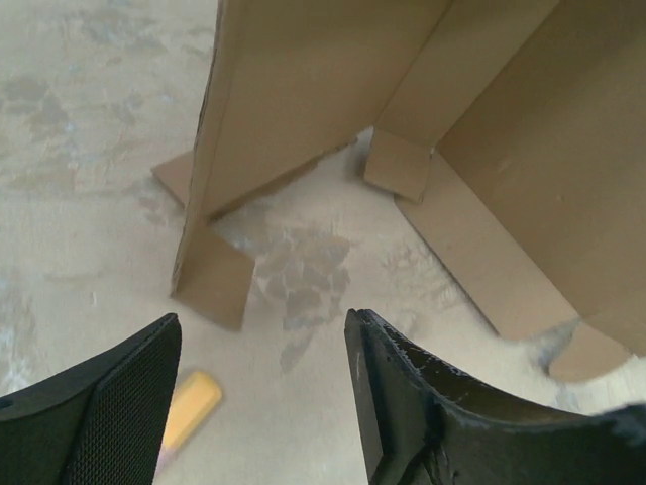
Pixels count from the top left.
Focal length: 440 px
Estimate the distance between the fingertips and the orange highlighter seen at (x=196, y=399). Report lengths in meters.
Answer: The fingertips are 0.135 meters from the orange highlighter seen at (x=196, y=399).
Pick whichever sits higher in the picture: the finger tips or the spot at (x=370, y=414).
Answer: The finger tips are higher in the picture.
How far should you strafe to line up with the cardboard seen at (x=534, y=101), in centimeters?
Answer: It comes to 17.6 centimeters right.
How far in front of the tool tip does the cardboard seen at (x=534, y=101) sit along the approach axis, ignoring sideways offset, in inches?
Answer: 7.6 inches ahead.
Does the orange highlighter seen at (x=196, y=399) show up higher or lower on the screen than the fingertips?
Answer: In the picture, the orange highlighter seen at (x=196, y=399) appears lower than the fingertips.
